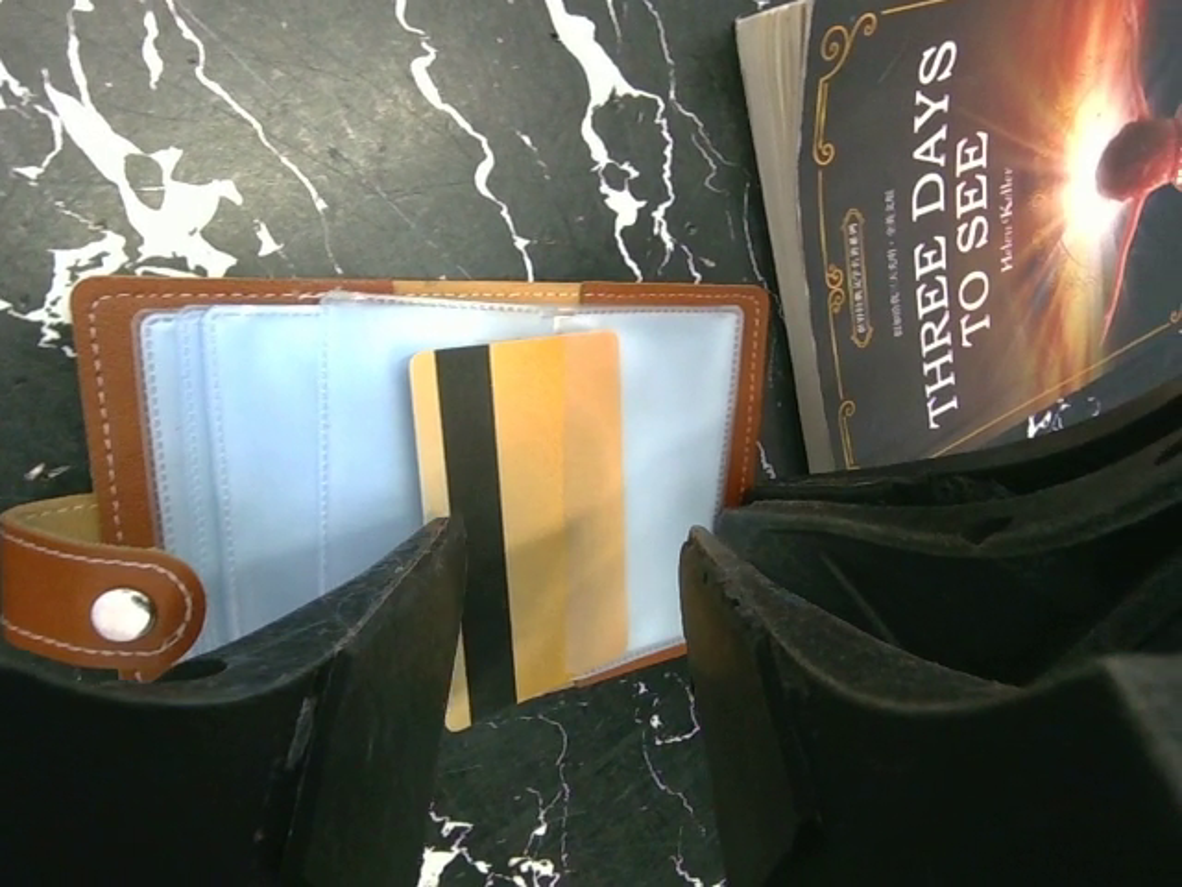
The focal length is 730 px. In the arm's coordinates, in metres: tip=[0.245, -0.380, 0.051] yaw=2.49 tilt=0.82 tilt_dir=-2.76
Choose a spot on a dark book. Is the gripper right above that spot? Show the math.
Dark book: pixel (970, 157)
Going straight down, the gripper lands at: (528, 516)
Error right in the picture ≈ 0.143 m
Error up in the picture ≈ 0.091 m
Picture right, in the arm's axes = (cos(yaw), sin(yaw)) = (cos(2.49), sin(2.49)) = (-0.795, 0.606)
Picture up, in the arm's axes = (-sin(yaw), cos(yaw)) = (-0.606, -0.795)
Move = error right × picture right + error up × picture up = 0.143 × (-0.795, 0.606) + 0.091 × (-0.606, -0.795) = (-0.169, 0.014) m
Goal = tip + move = (0.245, -0.380) + (-0.169, 0.014) = (0.076, -0.366) m
Distance to move = √((-0.169)² + 0.014²) = 0.170 m
Lined up (within 0.02 m)? 0.170 ≥ 0.02, so no
